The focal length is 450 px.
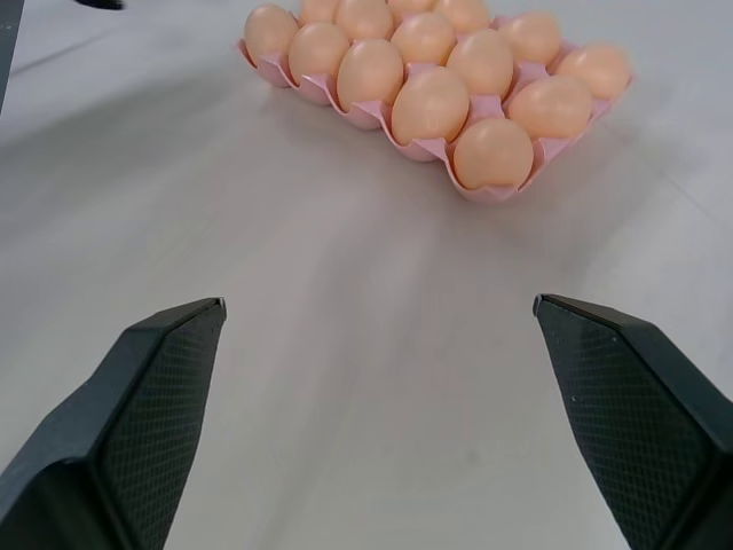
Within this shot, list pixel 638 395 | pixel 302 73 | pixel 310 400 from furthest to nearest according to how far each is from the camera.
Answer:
pixel 302 73 → pixel 310 400 → pixel 638 395

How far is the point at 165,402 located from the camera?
0.071 metres

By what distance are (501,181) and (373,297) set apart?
0.280 ft

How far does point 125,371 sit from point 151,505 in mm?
20

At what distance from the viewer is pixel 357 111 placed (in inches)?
10.33

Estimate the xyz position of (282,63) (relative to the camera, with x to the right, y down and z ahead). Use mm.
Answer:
(-48, -132, 280)

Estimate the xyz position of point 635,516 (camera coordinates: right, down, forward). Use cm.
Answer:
(4.2, 3.7, 6.9)

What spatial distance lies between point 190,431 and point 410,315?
0.474 ft

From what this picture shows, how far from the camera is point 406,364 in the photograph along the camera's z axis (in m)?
0.198

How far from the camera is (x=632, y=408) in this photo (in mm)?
69

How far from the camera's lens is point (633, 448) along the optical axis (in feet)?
0.225

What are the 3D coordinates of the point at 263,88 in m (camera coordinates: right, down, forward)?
(-0.070, -0.137, 0.329)

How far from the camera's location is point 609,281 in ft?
0.719

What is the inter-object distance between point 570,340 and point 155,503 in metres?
0.079

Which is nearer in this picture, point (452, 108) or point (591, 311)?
point (591, 311)

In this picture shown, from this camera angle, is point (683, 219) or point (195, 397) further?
point (683, 219)

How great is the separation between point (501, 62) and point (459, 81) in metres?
0.035

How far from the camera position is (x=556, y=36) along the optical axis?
0.273 meters

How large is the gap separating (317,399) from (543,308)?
11.5 cm

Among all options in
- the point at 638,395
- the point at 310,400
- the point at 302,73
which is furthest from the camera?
the point at 302,73

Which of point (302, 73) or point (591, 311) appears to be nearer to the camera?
point (591, 311)

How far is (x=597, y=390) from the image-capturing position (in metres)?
0.078

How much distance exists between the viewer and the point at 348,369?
0.200m
